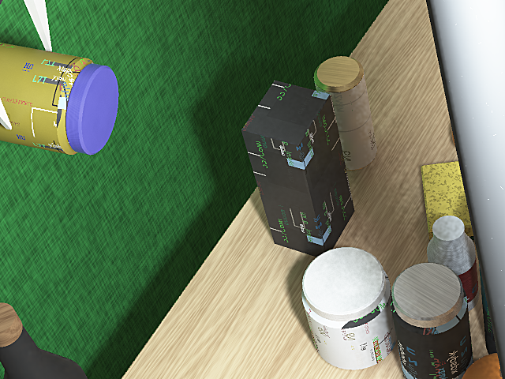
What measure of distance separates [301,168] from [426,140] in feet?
0.805

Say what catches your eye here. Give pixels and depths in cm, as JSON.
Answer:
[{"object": "jar", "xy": [432, 322], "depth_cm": 105.1}, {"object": "box", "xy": [299, 167], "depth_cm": 117.5}]

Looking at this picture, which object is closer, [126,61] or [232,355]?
[232,355]

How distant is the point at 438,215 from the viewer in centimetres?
126.4

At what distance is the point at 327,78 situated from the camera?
1269 millimetres

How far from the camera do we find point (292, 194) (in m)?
1.219

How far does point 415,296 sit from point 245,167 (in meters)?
0.794

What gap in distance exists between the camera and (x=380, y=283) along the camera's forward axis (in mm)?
1132

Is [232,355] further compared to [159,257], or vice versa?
[159,257]

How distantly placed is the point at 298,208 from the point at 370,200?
0.412ft

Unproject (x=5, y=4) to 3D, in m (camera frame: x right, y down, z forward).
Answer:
(-0.260, -0.195, 1.273)

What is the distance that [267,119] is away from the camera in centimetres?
117.6

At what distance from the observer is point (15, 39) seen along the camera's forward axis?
130.2 cm

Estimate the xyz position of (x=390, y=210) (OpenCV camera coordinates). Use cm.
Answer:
(15.0, 2.3, 131.2)

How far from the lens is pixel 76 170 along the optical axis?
146.7 cm

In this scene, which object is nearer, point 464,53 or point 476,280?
point 464,53

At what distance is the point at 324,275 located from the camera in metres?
1.150

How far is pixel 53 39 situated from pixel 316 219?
14.62 inches
